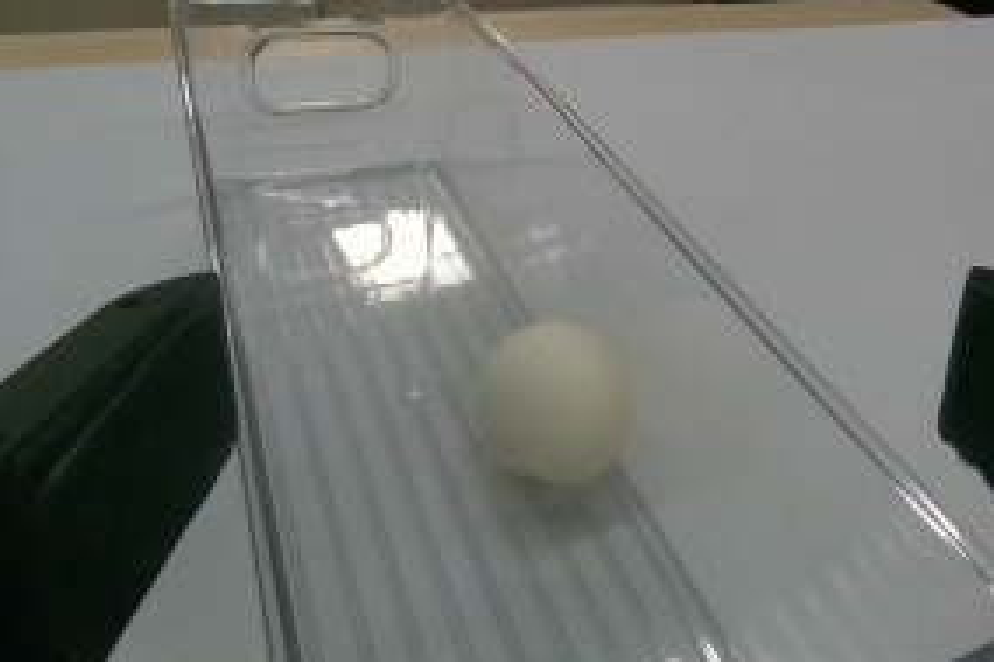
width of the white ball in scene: 4 cm
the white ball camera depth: 18 cm
